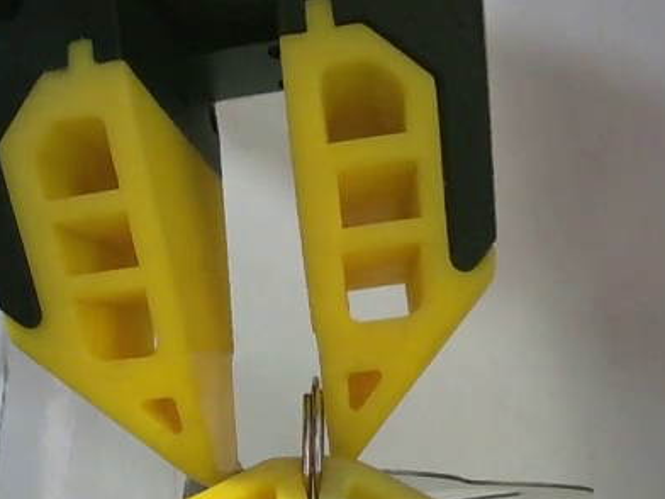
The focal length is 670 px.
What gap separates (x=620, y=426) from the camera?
0.289 metres

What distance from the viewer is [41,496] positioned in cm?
26.6

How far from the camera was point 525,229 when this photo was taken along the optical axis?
32.4 cm

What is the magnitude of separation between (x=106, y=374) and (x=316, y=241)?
1.39 inches

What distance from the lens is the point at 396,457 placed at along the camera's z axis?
0.280 metres

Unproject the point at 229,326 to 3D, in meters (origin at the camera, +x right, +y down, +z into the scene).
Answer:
(-0.019, 0.014, 0.123)

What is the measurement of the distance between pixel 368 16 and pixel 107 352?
0.060 metres

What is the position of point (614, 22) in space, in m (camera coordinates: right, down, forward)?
(0.157, -0.126, 0.377)

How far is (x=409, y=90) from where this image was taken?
0.087m

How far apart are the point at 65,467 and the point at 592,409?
0.740 feet

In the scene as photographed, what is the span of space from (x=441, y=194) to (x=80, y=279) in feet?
0.166

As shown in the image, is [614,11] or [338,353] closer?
[338,353]

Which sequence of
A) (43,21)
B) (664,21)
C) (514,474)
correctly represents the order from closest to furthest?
(43,21), (514,474), (664,21)

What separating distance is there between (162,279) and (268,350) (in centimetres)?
20.8

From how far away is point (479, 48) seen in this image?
0.087m

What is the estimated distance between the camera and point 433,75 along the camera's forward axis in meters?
0.088

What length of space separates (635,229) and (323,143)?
11.05 inches

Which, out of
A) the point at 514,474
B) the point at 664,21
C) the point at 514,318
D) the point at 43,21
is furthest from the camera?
the point at 664,21

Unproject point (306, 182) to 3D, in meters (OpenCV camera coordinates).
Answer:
(-0.004, -0.009, 0.088)

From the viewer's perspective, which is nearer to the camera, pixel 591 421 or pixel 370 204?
pixel 370 204

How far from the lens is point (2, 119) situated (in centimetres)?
8.8

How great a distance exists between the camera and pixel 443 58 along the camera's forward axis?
0.087 meters

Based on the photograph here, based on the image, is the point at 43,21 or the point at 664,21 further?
the point at 664,21
